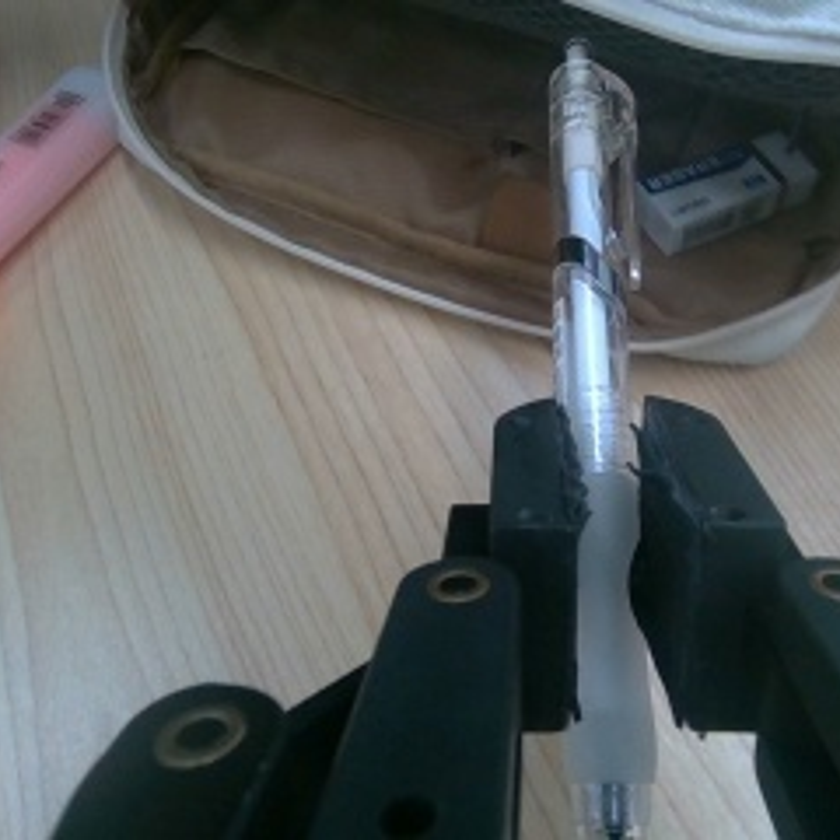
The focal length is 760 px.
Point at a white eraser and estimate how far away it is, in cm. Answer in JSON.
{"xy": [726, 187], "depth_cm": 18.3}
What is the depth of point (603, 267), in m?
0.11
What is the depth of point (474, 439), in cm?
17.7
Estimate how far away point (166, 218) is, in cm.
21.6
